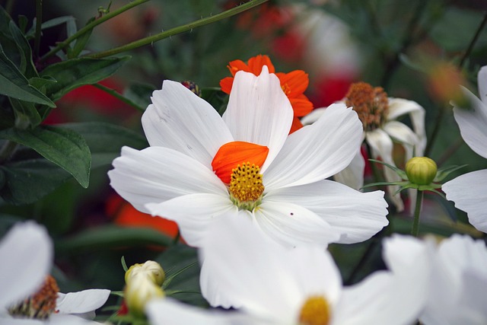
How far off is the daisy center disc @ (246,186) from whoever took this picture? 11.3 inches
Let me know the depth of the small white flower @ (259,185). 11.4 inches
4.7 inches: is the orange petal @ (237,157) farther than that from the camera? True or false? True
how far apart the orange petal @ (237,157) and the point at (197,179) 0.5 inches
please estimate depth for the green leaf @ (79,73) 11.9 inches
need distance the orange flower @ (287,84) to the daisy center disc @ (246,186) 1.8 inches
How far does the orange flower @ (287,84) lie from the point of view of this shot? 12.5 inches
